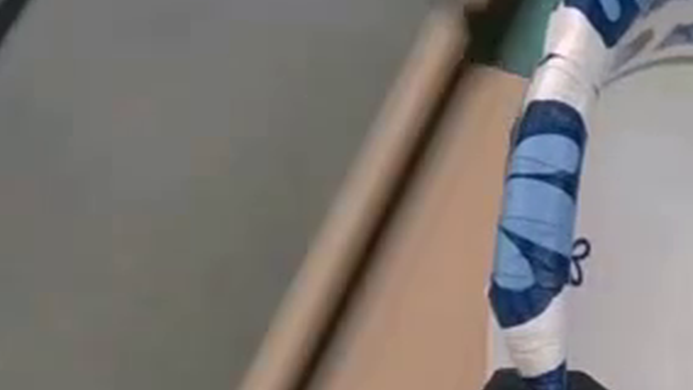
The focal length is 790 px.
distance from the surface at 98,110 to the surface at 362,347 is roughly 1.33 m
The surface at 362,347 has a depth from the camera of 0.32 m.
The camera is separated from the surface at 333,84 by 1.43 m.
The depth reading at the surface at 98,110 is 1.55 m.
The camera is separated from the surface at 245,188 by 1.39 m.
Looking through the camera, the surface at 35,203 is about 1.50 m away.
